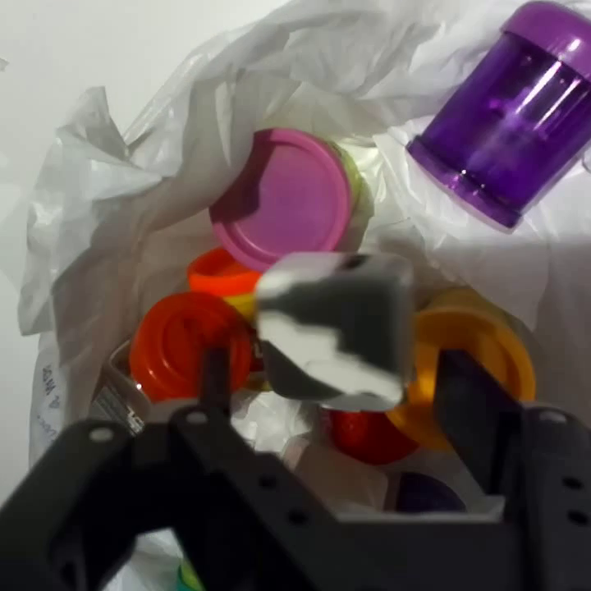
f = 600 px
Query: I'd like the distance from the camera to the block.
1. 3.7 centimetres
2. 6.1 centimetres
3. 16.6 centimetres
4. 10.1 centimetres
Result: 3. 16.6 centimetres
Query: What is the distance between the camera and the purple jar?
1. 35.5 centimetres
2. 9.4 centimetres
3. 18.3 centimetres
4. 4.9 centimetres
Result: 3. 18.3 centimetres
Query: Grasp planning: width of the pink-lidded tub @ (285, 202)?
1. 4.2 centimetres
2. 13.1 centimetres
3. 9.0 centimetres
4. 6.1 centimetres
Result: 1. 4.2 centimetres
